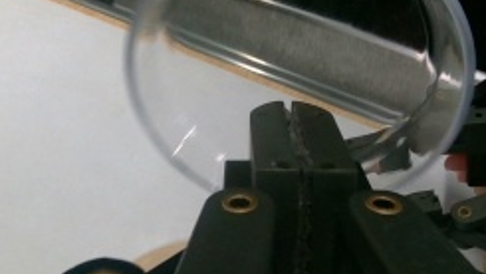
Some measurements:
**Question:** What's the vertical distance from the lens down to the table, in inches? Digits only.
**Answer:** 8.6

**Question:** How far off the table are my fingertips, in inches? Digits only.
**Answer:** 5.0

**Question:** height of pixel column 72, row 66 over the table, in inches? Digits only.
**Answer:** 0.0

